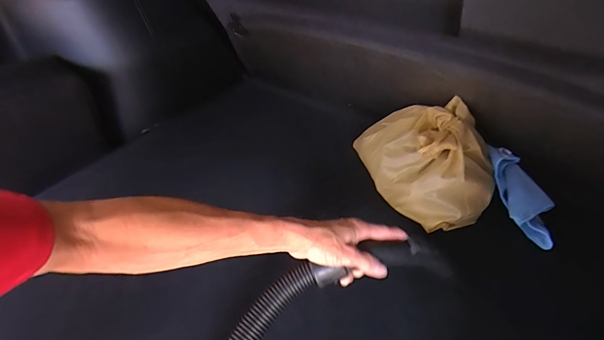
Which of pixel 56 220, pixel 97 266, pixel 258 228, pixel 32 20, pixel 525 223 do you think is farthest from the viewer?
pixel 32 20

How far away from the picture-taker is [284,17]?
0.769 meters

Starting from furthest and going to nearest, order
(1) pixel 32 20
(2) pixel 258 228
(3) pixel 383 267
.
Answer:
(1) pixel 32 20 → (3) pixel 383 267 → (2) pixel 258 228

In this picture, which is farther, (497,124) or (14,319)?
(497,124)

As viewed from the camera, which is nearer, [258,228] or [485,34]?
[258,228]

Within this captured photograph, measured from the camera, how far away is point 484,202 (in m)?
0.605

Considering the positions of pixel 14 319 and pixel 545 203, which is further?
pixel 545 203

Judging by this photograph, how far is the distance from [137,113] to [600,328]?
3.292ft

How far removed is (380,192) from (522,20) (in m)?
0.358

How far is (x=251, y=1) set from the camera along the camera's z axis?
2.636 ft

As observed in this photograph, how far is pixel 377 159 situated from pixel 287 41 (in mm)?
388

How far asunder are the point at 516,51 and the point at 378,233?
38.0 centimetres

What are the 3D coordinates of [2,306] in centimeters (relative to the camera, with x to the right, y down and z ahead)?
(-44.7, 20.3, 52.1)

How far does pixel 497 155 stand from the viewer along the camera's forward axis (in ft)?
2.180

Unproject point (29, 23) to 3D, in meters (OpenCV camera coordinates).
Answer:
(-0.566, -0.305, 0.725)

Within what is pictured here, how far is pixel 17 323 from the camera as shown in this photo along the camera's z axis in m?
0.511

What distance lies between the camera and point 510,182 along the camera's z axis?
647mm

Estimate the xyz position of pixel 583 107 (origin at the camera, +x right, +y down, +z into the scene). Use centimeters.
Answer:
(44.2, -9.9, 54.8)

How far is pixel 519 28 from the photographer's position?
544 millimetres

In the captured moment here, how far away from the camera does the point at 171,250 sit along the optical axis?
37.7 cm

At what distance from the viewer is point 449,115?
63.0cm

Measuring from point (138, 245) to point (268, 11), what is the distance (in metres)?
0.614

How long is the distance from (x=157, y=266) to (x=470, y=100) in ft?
1.922
